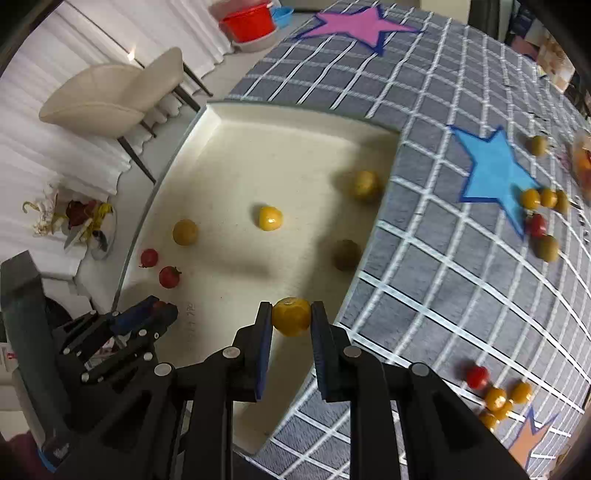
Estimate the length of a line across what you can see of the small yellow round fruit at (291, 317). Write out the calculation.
Real size ≈ 2.0 cm
Opposite edges: (291, 297), (291, 336)
Size in the image = 336 − 297 = 39 px
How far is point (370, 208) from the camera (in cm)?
17.1
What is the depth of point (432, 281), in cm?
15.0
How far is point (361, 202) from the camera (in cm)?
17.4
